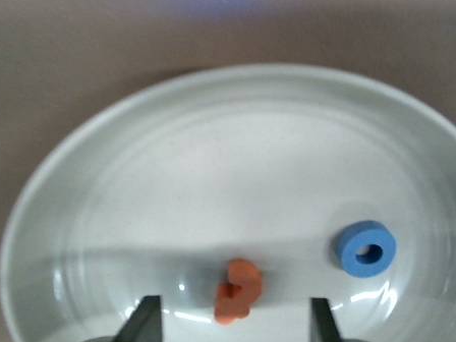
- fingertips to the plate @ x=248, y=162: 2.6 inches.
